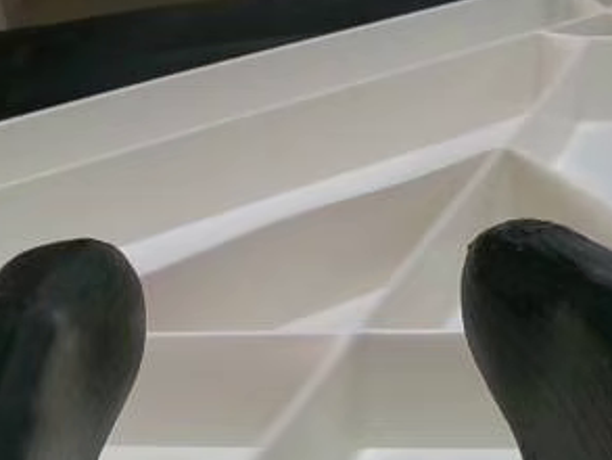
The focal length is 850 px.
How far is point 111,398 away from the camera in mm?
94

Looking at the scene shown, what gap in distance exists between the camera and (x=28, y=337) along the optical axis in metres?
0.07

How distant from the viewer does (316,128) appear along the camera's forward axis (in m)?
0.28

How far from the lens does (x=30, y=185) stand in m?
0.24

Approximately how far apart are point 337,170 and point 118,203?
0.08m

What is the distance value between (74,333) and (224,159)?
19.4cm

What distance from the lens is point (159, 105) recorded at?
0.953 feet

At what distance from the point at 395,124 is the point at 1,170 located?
0.437ft

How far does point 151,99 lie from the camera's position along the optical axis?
289mm

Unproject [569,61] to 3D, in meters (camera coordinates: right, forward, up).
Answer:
(0.089, 0.300, 0.057)

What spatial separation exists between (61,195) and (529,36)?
0.579ft

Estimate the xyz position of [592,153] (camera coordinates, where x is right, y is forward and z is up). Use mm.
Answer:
(92, 287, 25)

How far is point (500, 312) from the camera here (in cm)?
9.6

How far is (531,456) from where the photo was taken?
0.09 metres

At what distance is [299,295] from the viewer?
0.22 m

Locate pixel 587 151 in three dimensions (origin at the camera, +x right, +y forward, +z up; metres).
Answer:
(0.091, 0.289, 0.026)
